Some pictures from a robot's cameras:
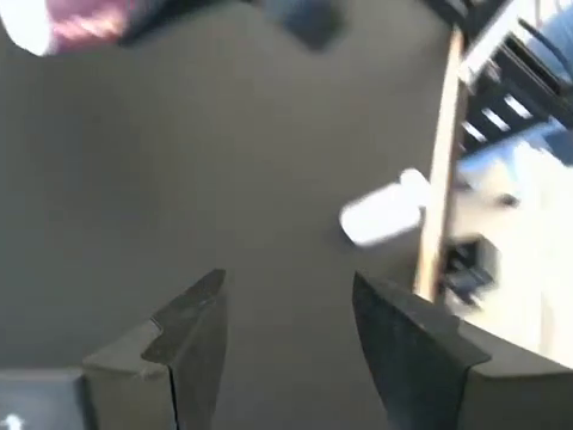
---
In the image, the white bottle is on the right.
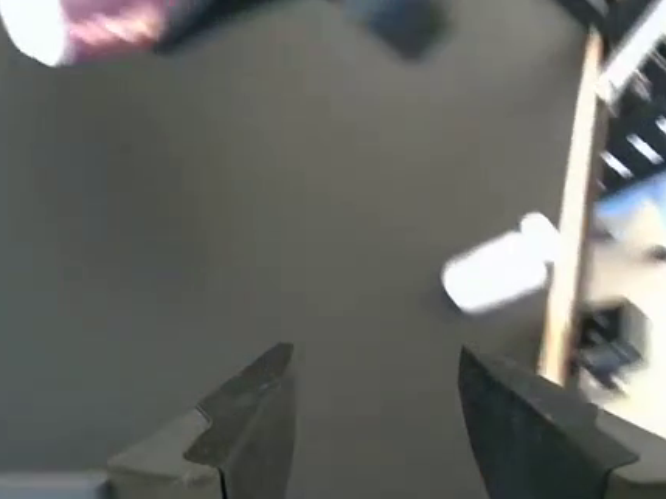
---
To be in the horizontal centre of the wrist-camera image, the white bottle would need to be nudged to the left.
